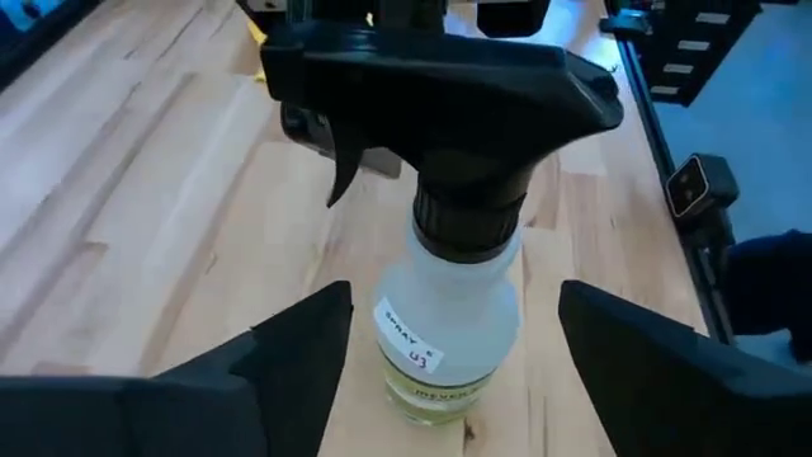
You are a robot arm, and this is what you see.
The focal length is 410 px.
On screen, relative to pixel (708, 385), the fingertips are higher.
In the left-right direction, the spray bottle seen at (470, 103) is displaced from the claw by 0.5 cm right.
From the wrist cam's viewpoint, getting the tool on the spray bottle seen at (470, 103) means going up.
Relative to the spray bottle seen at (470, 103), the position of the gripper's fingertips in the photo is lower.
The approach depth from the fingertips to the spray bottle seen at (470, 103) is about 1.0 cm.
